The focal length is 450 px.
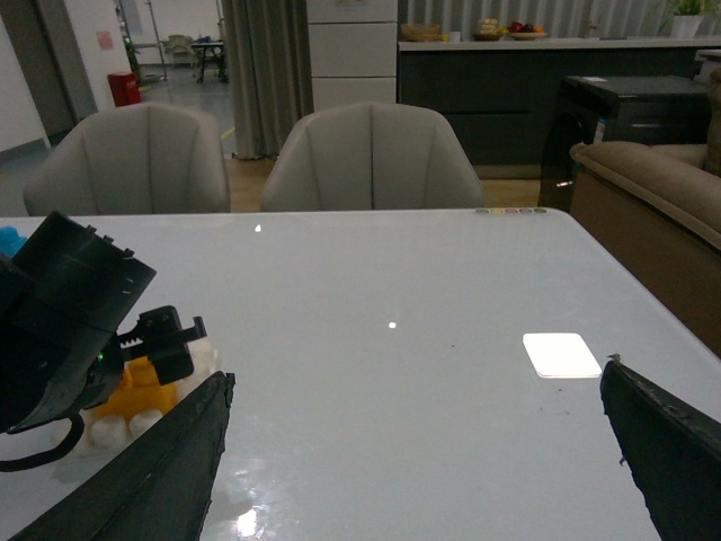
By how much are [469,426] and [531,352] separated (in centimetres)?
14.4

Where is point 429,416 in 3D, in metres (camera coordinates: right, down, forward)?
(0.067, 0.137, 0.435)

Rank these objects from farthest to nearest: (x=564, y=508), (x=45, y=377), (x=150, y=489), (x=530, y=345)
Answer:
(x=530, y=345)
(x=564, y=508)
(x=45, y=377)
(x=150, y=489)

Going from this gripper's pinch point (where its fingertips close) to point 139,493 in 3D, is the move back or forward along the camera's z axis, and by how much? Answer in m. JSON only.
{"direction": "back", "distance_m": 0.034}

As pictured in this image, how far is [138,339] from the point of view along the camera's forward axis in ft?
1.122

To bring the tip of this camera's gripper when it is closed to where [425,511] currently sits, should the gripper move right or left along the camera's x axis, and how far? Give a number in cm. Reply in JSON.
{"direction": "right", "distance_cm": 4.3}

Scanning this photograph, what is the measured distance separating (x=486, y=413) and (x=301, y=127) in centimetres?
70.0

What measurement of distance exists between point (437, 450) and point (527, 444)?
8.3 cm

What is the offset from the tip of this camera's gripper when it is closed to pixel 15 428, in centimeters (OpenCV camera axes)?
(-18.6, 5.6, 12.8)

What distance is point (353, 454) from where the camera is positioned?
39.8 cm

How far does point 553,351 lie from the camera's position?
1.697 feet

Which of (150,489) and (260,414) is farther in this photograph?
(260,414)

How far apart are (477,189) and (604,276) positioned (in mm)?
336

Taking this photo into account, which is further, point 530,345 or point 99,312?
point 530,345

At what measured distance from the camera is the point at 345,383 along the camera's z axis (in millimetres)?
476

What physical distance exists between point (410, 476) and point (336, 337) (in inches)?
8.05

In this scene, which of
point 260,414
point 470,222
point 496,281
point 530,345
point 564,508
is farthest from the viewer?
point 470,222

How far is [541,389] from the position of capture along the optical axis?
46.5 centimetres

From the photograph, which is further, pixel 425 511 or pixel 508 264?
pixel 508 264

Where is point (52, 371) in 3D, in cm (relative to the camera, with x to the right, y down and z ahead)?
(-15.7, 4.9, 22.6)

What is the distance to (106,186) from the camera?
1021 millimetres

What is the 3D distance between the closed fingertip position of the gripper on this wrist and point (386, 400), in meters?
0.370

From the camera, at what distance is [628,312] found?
1.913ft

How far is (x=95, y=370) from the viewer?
0.272 meters

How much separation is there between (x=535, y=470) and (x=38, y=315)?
37.9cm

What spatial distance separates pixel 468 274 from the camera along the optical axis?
2.215ft

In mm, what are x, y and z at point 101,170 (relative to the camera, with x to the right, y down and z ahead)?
(-590, -240, 1014)
